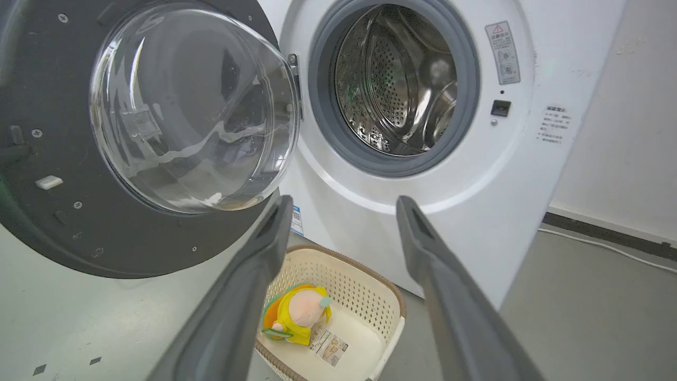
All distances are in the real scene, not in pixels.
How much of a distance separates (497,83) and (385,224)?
1.100ft

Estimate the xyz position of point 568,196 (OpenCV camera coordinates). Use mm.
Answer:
(728, 26, 796)

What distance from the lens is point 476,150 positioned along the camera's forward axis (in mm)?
415

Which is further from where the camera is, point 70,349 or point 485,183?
point 70,349

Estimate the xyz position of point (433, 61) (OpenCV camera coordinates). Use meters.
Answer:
(0.273, -0.359, 0.734)

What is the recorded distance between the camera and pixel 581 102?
0.300 meters

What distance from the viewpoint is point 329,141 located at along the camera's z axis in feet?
1.965

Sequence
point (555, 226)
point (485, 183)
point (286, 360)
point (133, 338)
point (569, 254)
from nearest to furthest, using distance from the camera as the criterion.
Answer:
1. point (485, 183)
2. point (286, 360)
3. point (133, 338)
4. point (569, 254)
5. point (555, 226)

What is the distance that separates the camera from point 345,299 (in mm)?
607

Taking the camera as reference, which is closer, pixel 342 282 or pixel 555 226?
pixel 342 282

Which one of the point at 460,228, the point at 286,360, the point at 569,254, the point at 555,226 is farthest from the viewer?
the point at 555,226

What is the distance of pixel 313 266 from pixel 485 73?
511 millimetres

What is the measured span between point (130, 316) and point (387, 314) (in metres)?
0.638

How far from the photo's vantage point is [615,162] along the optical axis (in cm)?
69.0

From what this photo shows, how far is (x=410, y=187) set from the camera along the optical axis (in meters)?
0.518

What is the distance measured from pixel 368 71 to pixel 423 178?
46.2cm

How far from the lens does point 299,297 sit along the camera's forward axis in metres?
0.509

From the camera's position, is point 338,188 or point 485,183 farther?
point 338,188

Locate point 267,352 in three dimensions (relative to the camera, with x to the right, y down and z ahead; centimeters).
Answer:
(-11.3, 26.6, 41.5)

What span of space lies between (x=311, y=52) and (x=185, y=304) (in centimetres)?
68.3

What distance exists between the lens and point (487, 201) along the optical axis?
421mm

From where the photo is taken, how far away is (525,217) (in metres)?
0.395

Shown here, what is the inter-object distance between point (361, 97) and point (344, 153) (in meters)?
0.285
